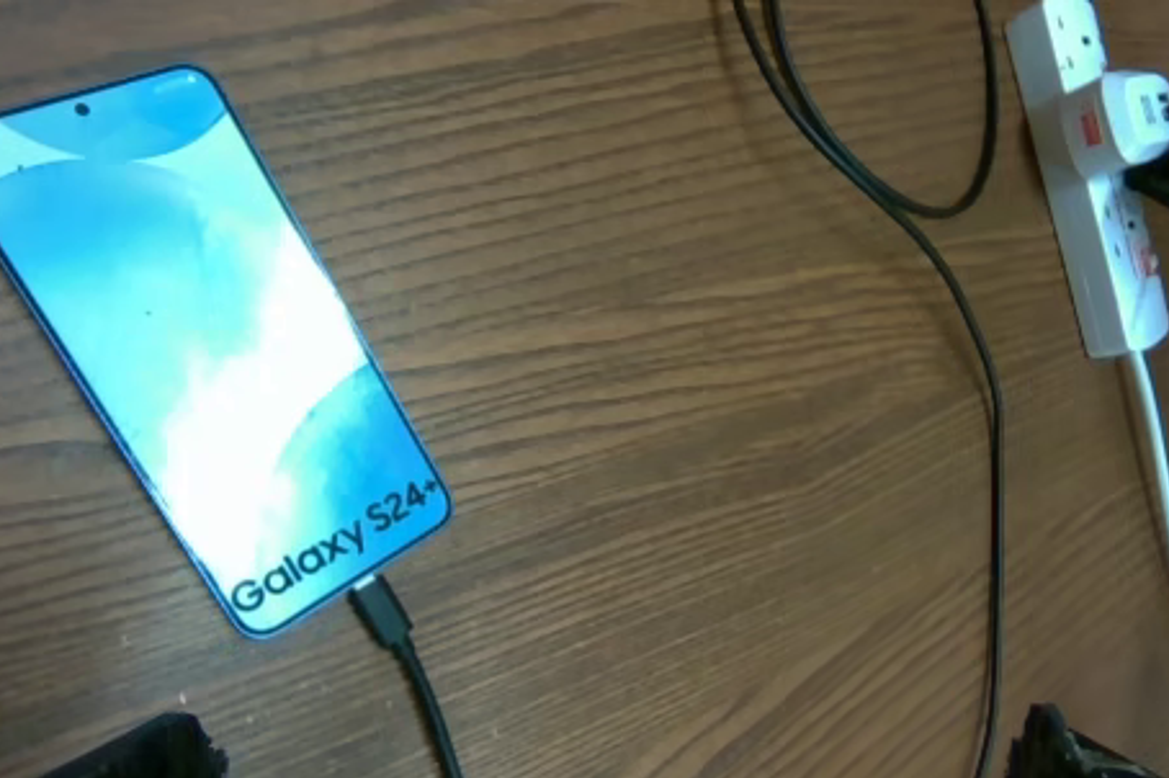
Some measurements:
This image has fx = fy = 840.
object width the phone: 7.5 cm
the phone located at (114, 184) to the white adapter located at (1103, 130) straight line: 45.7 cm
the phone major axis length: 15.7 cm
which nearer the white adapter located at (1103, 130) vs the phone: the phone
